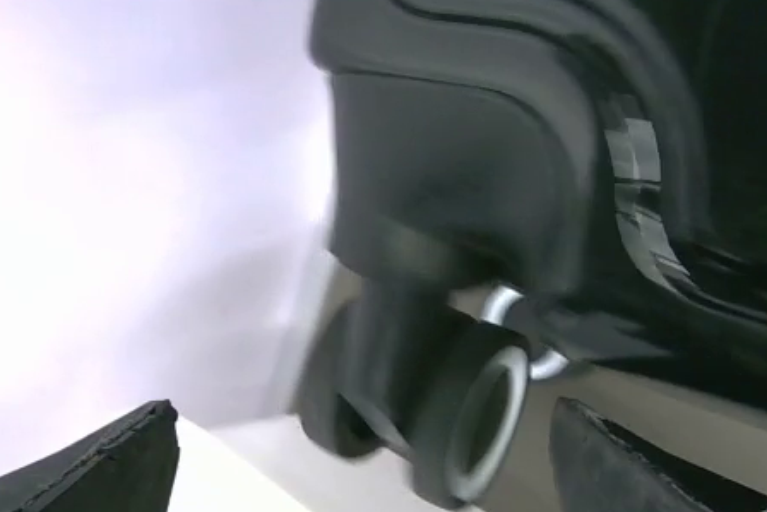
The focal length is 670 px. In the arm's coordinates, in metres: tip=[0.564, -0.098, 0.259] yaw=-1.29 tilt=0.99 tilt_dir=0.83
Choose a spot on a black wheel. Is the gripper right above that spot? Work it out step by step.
Black wheel: at (463, 425)
Spot straight below the gripper: (428, 400)
Offset right in the picture ≈ 0.007 m
Offset up in the picture ≈ -0.007 m
Picture right, in the arm's axes = (cos(yaw), sin(yaw)) = (cos(-1.29), sin(-1.29)) = (0.277, -0.961)
Picture up, in the arm's axes = (-sin(yaw), cos(yaw)) = (0.961, 0.277)
Move = offset right × picture right + offset up × picture up = 0.007 × (0.277, -0.961) + (-0.007) × (0.961, 0.277) = (-0.005, -0.009) m
Goal = tip + move = (0.564, -0.098) + (-0.005, -0.009) = (0.559, -0.107) m
Distance to move = √((-0.005)² + (-0.009)²) = 0.010 m
Lined up (within 0.02 m)? 0.010 < 0.02, so yes
